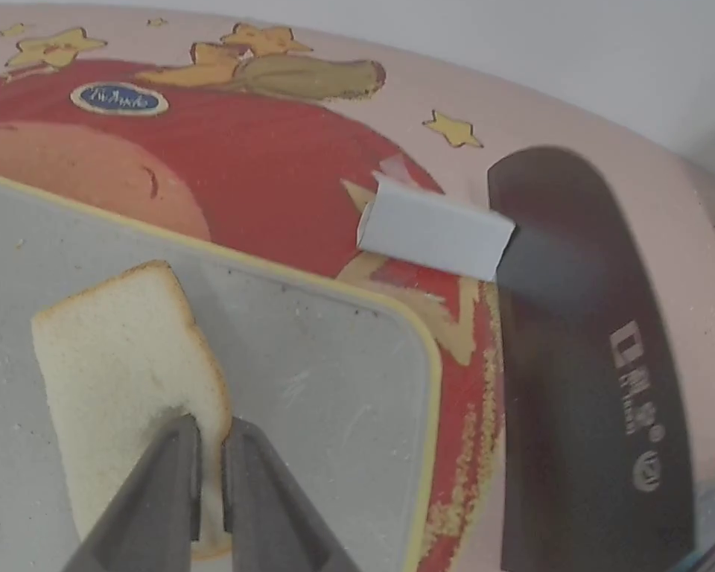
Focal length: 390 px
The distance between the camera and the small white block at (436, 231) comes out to 16.2 cm.
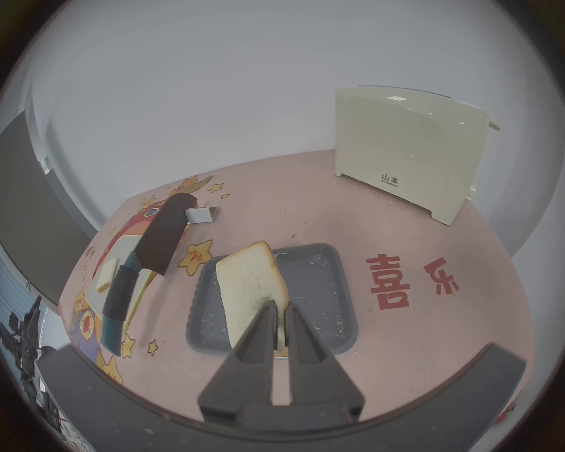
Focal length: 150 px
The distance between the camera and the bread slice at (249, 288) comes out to 9.3 cm.
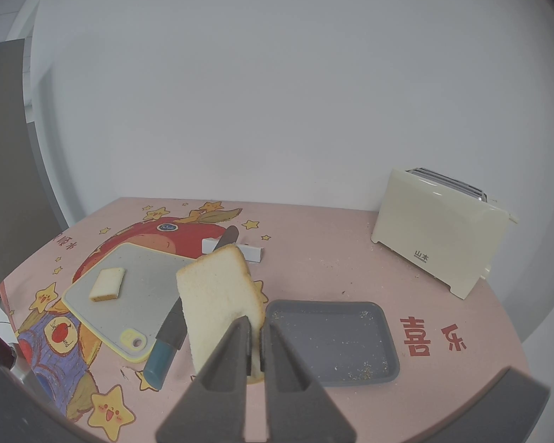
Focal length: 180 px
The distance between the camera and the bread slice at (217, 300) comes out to 9.0 cm.
